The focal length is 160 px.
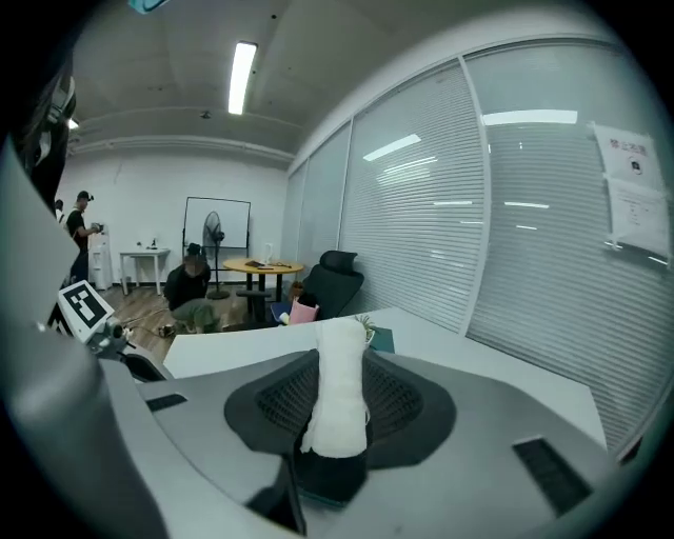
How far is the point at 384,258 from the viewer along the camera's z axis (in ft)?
3.321

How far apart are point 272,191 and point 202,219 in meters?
1.541

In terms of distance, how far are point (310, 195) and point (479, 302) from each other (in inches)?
85.53

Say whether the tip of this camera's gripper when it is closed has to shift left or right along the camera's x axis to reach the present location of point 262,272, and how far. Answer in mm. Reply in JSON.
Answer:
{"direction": "left", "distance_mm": 771}

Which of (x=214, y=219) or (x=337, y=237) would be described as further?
(x=214, y=219)

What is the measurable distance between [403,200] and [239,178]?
3.484m

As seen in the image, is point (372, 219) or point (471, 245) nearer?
point (471, 245)

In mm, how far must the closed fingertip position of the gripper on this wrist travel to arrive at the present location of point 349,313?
1246

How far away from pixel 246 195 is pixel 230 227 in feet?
2.652

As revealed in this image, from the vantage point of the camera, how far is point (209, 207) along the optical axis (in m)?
2.411

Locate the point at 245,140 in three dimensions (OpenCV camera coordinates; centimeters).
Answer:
(-201.7, -280.6, 253.4)

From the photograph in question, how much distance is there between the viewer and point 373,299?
1093 millimetres

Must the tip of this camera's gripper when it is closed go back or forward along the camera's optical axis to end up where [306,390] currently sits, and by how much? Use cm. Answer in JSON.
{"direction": "back", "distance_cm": 2.3}

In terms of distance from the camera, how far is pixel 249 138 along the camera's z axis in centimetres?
255.2

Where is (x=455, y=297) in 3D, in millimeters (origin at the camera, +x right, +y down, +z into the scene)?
(537, 120, 647)

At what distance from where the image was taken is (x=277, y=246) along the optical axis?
10.990 ft

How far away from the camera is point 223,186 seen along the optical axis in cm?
263.3

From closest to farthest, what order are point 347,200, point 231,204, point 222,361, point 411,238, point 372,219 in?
1. point 222,361
2. point 411,238
3. point 372,219
4. point 347,200
5. point 231,204

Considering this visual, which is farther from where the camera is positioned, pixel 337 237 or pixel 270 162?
pixel 270 162

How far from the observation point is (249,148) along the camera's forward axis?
7.717 ft

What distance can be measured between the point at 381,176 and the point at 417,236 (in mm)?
543

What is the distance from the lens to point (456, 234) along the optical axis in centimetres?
64.3

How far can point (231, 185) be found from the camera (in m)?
2.699

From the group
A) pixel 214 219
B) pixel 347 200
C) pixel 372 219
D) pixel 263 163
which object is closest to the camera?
pixel 372 219

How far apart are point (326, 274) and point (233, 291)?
2564 millimetres

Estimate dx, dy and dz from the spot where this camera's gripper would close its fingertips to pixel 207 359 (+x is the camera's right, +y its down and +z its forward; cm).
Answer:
(-33.9, 17.6, 20.7)

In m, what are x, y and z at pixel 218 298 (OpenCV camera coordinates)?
(-2.098, 0.460, 2.339)
